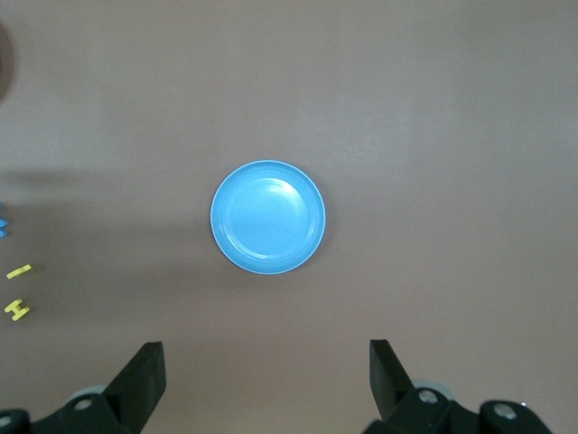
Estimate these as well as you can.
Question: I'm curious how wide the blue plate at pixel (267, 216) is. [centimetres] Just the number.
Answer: 19.9

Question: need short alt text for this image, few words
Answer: Blue plate on plain surface below gripper

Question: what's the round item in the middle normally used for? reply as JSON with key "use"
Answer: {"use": "holding or serving food"}

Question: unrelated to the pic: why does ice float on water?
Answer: Ice is less dense than liquid water because water expands as it freezes.

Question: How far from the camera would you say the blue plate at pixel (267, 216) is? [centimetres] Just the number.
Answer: 61.9

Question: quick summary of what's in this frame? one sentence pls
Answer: A round blue plate sits on a plain grayish-beige surface, with black gripper fingers at the bottom edge and a few small yellow and blue pieces at the left.

